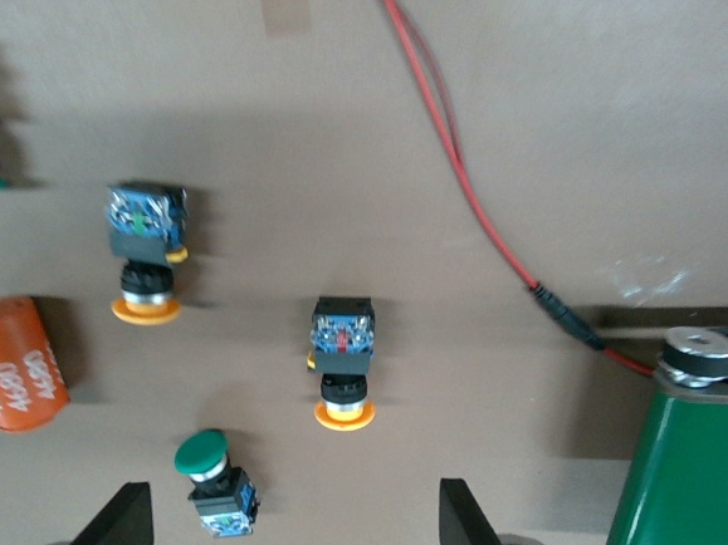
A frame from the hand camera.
[request] Counting the green-capped button at 204,448 and the orange cylinder at 0,333, how many lie further right in the image than the orange cylinder at 0,333: none or one?
[reply] one
[request] To nest the green-capped button at 204,448 onto the orange cylinder at 0,333, which horizontal direction must the green-capped button at 204,448 move as the camera sees it: left or right?
[reply] left
